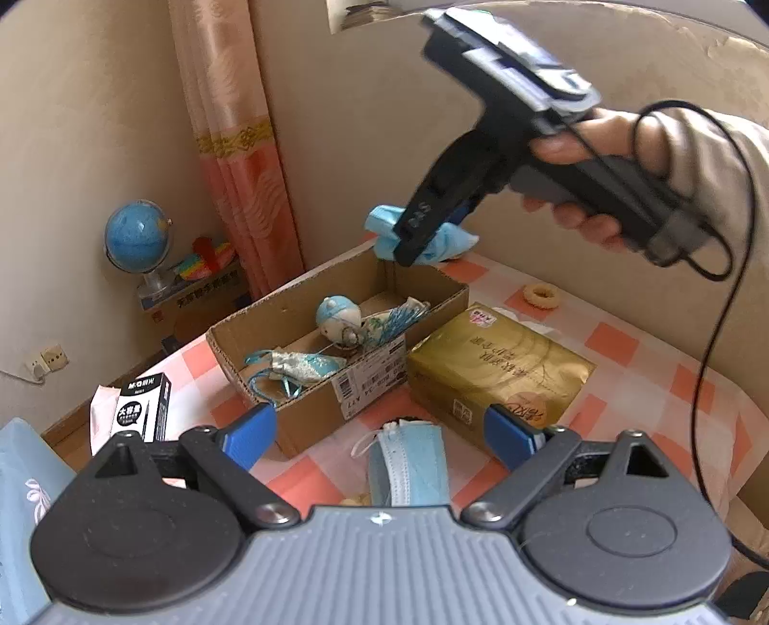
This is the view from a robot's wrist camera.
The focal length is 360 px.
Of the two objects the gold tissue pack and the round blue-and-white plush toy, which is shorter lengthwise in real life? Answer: The round blue-and-white plush toy.
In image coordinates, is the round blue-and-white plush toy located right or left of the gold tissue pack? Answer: Left.
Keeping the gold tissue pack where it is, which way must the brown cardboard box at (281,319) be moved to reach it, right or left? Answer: Right.
